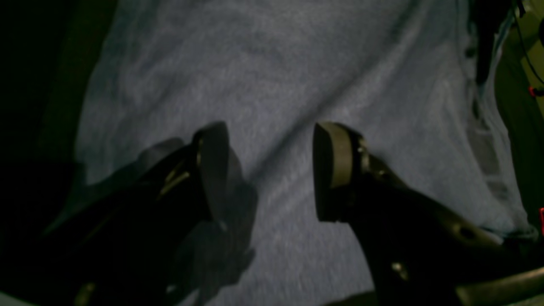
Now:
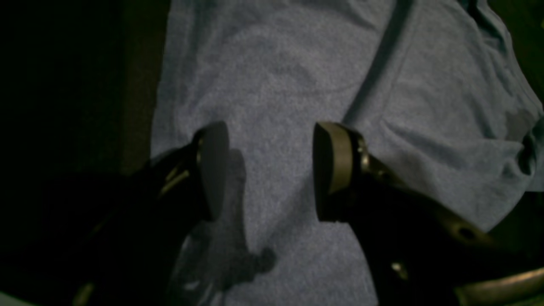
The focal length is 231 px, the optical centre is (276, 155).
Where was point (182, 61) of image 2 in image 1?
[141, 17]
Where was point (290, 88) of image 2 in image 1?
[263, 70]
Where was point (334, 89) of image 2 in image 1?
[310, 80]
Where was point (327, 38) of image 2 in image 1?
[307, 28]
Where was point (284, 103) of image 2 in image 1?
[254, 84]
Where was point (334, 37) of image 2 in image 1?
[315, 29]
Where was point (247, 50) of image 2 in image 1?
[220, 21]
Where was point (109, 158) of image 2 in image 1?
[24, 110]
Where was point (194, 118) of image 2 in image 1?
[145, 81]
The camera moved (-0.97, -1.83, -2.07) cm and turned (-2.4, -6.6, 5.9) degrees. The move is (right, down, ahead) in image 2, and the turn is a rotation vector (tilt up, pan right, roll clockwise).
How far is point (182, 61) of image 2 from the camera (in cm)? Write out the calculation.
Same point in image 1: (141, 17)
Lens distortion: small
Corrected for the turn = (141, 17) rotated by (2.4, 6.6, -5.9) degrees = (159, 25)
Parallax in y = 25 − 61 = -36 px
Pixels from centre = 25 − 155 = -130 px
Depth = (focal length × move down − pixels from centre × move ahead) ÷ parallax = (231 × (-1.83) − (-130) × (-2.07)) ÷ (-36) = (-422.73 − 269.1) ÷ (-36) = -691.83 ÷ (-36) = 19.2 cm
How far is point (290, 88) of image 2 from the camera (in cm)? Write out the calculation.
Same point in image 1: (263, 70)
Lens distortion: small
Corrected for the turn = (263, 70) rotated by (2.4, 6.6, -5.9) degrees = (280, 59)
Parallax in y = 59 − 88 = -29 px
Pixels from centre = 59 − 155 = -96 px
Depth = (focal length × move down − pixels from centre × move ahead) ÷ parallax = (231 × (-1.83) − (-96) × (-2.07)) ÷ (-29) = (-422.73 − 198.72) ÷ (-29) = -621.45 ÷ (-29) = 21.4 cm
